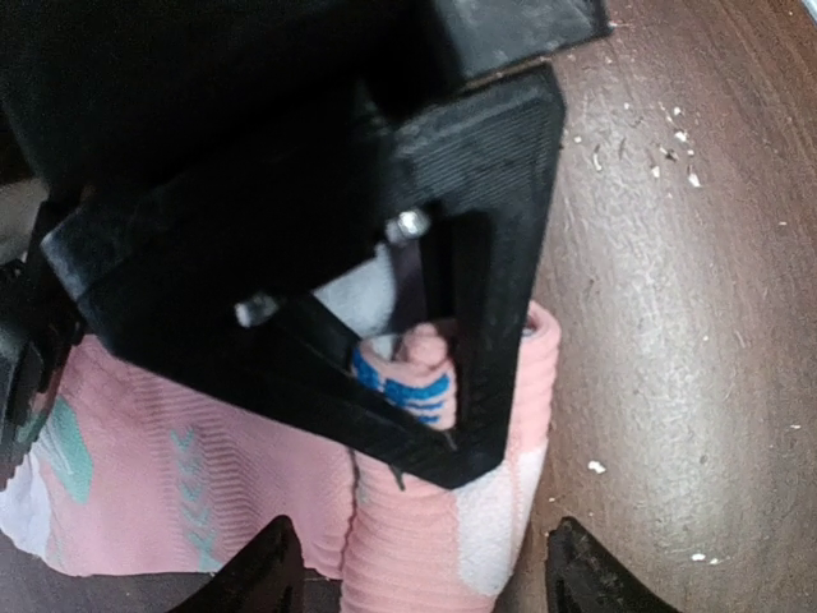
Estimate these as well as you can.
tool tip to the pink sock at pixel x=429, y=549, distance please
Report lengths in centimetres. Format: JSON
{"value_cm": 0.3}
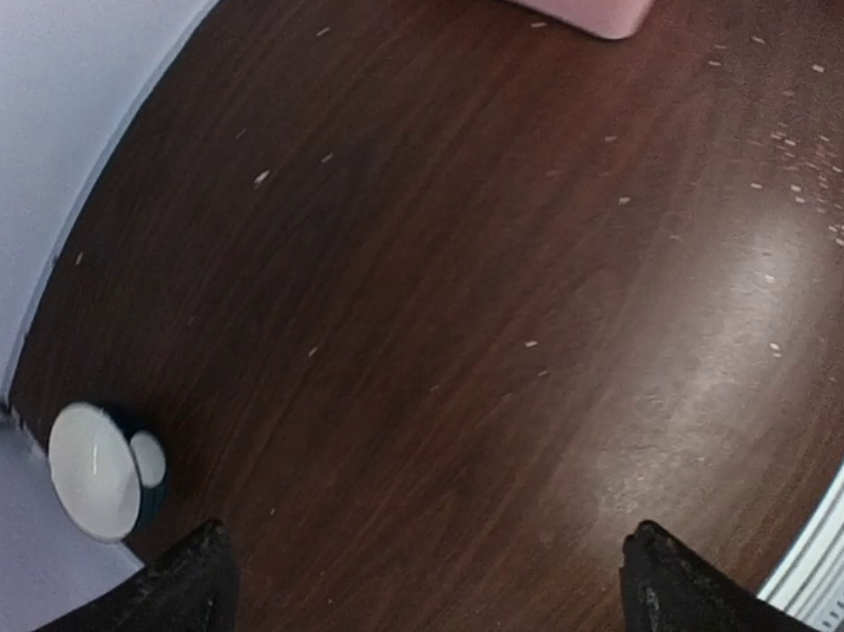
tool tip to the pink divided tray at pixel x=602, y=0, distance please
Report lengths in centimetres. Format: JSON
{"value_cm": 34.1}
